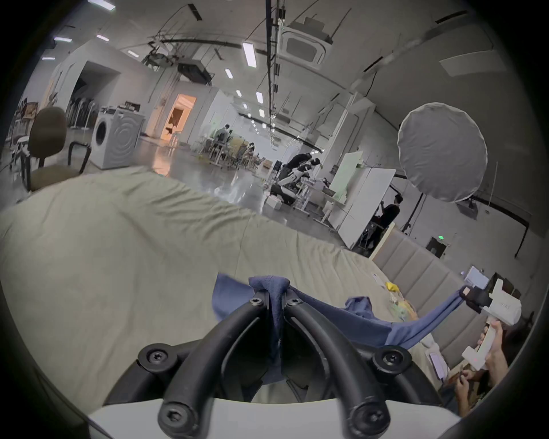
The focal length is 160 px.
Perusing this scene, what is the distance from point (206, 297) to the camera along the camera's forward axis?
1.082 feet

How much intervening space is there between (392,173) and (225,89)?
24.281 ft

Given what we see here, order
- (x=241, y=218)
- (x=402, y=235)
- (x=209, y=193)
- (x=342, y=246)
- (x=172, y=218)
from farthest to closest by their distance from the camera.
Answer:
(x=342, y=246)
(x=209, y=193)
(x=402, y=235)
(x=241, y=218)
(x=172, y=218)

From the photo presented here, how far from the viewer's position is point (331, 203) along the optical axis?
451.3 centimetres

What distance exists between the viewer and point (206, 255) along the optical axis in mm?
461

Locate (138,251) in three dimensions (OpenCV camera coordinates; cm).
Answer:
(-35.7, 8.3, 32.3)

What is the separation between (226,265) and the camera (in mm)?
466

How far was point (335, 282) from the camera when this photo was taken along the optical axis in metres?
0.657

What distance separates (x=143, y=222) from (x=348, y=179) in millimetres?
4140

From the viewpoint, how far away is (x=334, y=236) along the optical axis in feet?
11.248

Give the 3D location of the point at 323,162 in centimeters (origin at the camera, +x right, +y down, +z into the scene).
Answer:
(178.2, -208.8, 552.3)

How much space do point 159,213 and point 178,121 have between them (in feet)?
24.226

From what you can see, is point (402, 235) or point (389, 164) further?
point (389, 164)

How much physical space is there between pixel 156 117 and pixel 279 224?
7.523 metres

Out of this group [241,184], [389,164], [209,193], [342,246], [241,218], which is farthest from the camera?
[389,164]

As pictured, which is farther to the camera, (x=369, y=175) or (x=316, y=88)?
(x=316, y=88)

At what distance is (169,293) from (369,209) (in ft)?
10.374

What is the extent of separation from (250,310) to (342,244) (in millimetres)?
3340

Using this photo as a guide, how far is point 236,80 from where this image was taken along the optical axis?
5.164 m

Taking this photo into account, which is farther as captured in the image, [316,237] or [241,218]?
[316,237]

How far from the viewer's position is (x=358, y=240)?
275.2 centimetres

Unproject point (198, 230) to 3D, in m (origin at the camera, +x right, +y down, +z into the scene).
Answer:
(-0.283, 0.037, 0.558)

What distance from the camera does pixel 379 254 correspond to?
3.790 feet
